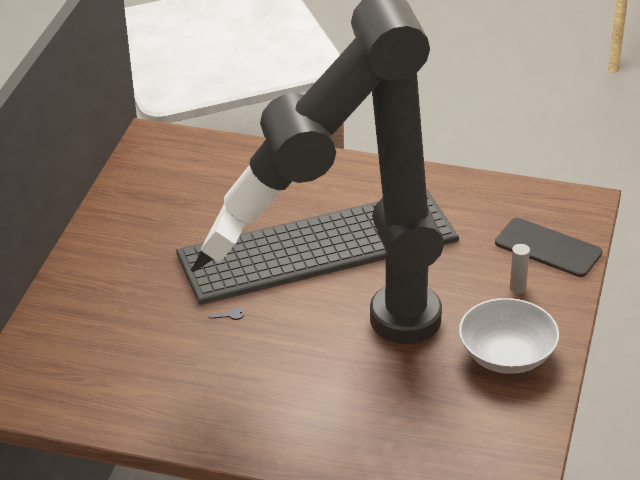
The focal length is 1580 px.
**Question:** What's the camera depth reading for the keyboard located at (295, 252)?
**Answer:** Approximately 251 cm

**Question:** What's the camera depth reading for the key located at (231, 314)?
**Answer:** Approximately 242 cm

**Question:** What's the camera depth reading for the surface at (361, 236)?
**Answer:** Approximately 254 cm

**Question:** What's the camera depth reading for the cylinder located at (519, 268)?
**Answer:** Approximately 242 cm

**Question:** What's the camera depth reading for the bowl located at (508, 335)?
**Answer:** Approximately 237 cm

